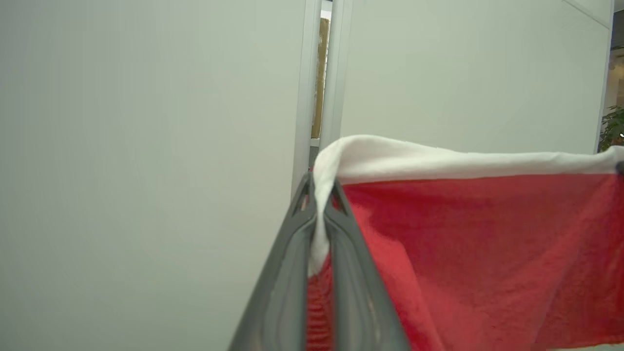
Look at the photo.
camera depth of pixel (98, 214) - 372mm
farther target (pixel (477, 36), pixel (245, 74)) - Pixel (477, 36)
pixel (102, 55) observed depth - 370mm
